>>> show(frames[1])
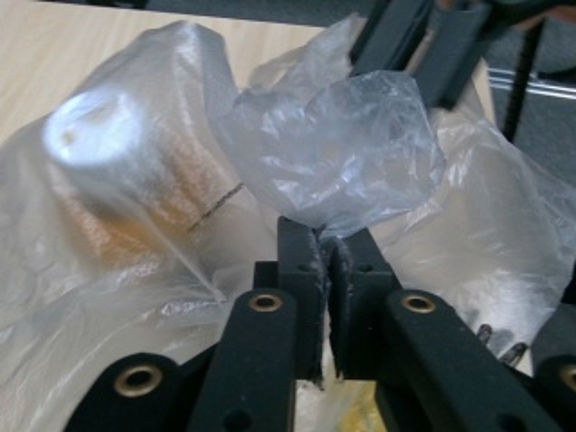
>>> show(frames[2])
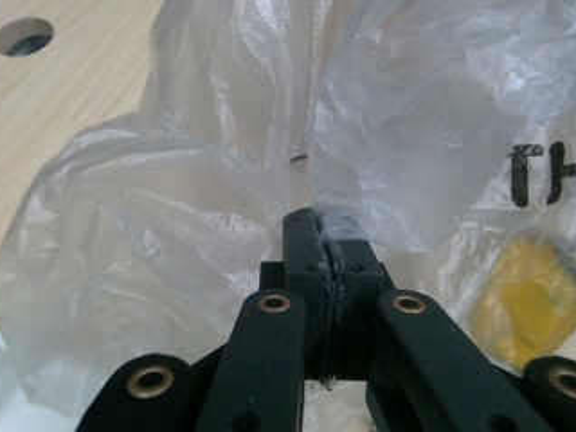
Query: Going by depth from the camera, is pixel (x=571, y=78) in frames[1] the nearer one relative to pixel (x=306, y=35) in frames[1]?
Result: Nope.
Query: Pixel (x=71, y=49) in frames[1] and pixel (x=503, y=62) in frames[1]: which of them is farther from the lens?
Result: Pixel (x=503, y=62) in frames[1], by depth.
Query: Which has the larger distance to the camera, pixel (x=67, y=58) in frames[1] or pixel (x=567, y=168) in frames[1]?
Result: Pixel (x=567, y=168) in frames[1] is deeper.
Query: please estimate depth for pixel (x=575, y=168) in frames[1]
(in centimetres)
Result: 109.8 centimeters.
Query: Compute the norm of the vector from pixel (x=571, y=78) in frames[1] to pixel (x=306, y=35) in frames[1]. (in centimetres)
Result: 122.3 centimeters
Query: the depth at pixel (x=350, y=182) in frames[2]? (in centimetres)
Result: Its depth is about 14.4 centimeters.
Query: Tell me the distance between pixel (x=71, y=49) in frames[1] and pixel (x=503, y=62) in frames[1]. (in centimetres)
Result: I get 132.1 centimeters.
